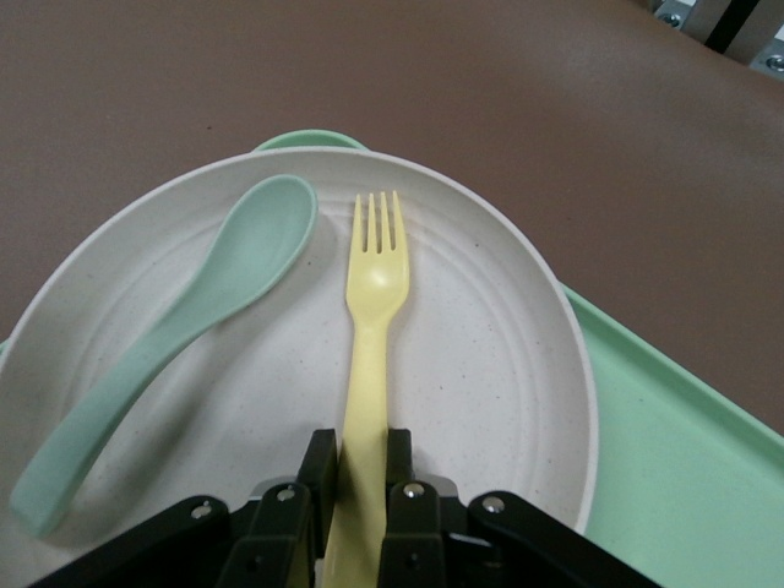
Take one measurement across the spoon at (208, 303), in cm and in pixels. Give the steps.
True span ≈ 14.1 cm
Edges: (28, 528), (306, 182)
Span in the image = √((306 - 28)² + (528 - 182)²) = 444 px
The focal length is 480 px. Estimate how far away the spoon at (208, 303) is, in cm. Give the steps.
Distance = focal length × true span / span in the image = 480 × 14.1 / 444 = 15.2 cm
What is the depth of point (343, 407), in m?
0.171
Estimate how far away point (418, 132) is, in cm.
22.8
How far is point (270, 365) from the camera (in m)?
0.178
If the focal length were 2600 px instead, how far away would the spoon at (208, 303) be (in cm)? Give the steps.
Distance = focal length × true span / span in the image = 2600 × 14.1 / 444 = 82.6 cm
